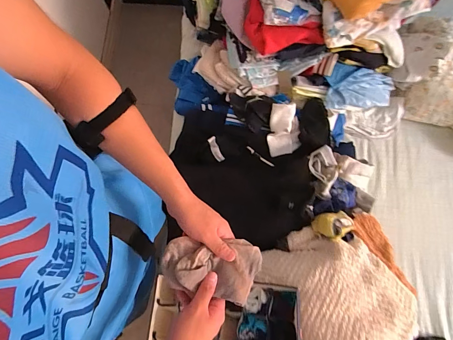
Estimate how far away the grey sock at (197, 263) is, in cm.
44.0
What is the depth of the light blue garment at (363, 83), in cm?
87.6
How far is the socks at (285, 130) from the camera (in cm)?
81.8
